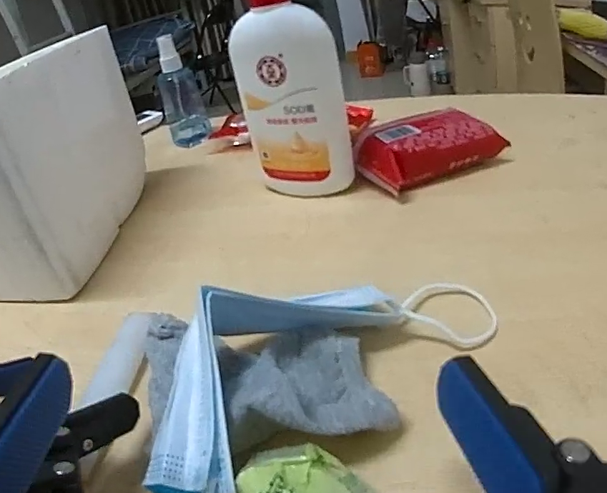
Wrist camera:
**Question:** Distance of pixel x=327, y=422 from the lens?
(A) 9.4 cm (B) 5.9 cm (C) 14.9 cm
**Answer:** C

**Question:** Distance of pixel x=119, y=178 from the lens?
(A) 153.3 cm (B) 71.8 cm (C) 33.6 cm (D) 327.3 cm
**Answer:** C

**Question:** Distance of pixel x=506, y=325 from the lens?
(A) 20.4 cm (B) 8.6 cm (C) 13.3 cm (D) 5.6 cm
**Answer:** A

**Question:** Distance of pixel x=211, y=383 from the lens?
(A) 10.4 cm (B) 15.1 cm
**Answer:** B

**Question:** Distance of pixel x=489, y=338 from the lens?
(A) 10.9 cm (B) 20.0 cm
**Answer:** B

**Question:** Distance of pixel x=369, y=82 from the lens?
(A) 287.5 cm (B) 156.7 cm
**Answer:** A

